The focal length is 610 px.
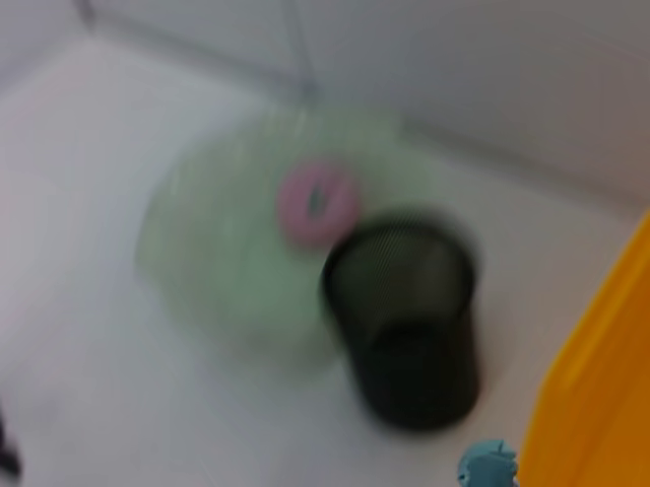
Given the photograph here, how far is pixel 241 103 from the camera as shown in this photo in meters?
0.677

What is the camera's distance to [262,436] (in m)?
0.408

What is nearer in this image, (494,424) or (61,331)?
(494,424)

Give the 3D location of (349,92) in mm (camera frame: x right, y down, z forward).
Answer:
(16, -139, 564)

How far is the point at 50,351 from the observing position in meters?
0.502

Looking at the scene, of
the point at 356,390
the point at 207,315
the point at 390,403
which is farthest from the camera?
the point at 207,315

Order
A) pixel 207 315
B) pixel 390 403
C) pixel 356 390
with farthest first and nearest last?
pixel 207 315 → pixel 356 390 → pixel 390 403

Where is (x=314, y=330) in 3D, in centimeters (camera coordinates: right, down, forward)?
(-1.3, 6.3, 45.2)

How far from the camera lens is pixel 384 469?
375 mm

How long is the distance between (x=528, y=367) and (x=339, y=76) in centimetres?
30.6

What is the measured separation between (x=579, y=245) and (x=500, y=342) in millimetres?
99

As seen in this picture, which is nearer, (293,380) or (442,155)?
(293,380)

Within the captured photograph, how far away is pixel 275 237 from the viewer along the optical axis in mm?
490

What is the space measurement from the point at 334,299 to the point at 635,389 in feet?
0.615

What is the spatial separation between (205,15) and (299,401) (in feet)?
1.365

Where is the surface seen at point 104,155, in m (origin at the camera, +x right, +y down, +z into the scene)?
(-0.246, -0.097, 0.670)

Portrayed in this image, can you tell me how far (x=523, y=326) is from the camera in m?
0.415

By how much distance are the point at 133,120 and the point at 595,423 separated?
572mm

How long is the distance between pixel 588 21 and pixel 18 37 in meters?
0.709

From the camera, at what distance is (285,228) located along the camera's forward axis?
1.553 feet

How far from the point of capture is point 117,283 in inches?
21.11

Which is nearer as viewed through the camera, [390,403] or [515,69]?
[390,403]

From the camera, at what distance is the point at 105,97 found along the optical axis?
75.1cm
